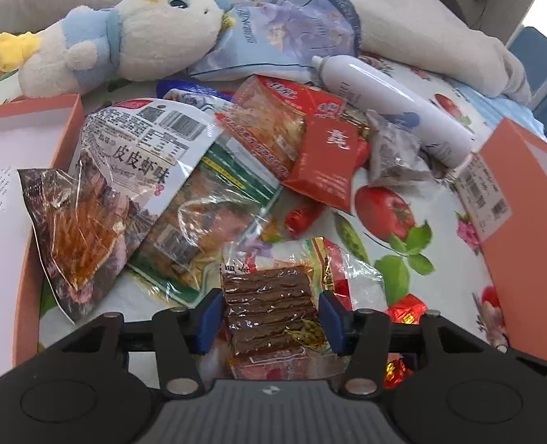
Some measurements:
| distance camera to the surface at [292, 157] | 25.5cm |
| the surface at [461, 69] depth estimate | 53.6cm |
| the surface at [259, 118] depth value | 25.9cm |
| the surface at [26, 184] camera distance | 14.2cm |
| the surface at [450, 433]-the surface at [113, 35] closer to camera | The surface at [450, 433] |
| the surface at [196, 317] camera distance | 10.7cm |
